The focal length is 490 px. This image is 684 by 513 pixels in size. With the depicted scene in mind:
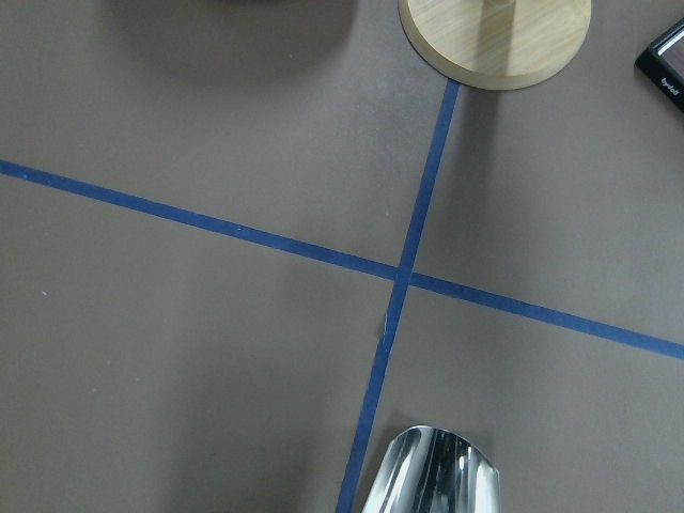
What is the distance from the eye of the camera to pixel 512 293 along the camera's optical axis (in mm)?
352

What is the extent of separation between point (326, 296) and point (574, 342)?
0.579 feet

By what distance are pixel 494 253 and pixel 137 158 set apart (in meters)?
0.271

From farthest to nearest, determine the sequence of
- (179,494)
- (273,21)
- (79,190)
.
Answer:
(273,21) > (79,190) > (179,494)

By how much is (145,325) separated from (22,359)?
0.086 meters

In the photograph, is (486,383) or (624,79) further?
(624,79)

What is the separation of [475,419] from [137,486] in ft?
0.753

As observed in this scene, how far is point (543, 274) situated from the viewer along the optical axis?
1.162 ft

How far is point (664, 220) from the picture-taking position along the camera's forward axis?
362 mm

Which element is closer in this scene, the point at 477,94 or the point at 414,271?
the point at 414,271

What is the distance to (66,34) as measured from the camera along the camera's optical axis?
0.386 m

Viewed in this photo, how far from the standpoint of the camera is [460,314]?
348 millimetres

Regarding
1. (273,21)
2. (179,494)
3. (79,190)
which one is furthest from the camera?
(273,21)

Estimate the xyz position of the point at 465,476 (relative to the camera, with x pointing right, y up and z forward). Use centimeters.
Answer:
(7.8, -14.2, 31.7)

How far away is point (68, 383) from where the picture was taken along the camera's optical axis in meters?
0.337

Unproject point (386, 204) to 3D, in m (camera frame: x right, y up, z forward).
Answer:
(0.032, 0.037, 0.363)

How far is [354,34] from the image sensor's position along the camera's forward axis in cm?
38.8

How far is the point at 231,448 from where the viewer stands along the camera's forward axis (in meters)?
0.331

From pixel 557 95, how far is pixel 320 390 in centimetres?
28.4

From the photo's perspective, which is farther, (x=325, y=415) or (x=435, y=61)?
(x=435, y=61)

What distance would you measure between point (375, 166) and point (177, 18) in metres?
0.197

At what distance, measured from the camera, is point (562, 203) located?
36.4 centimetres

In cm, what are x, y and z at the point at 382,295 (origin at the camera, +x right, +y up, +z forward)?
(2.7, -2.9, 35.0)
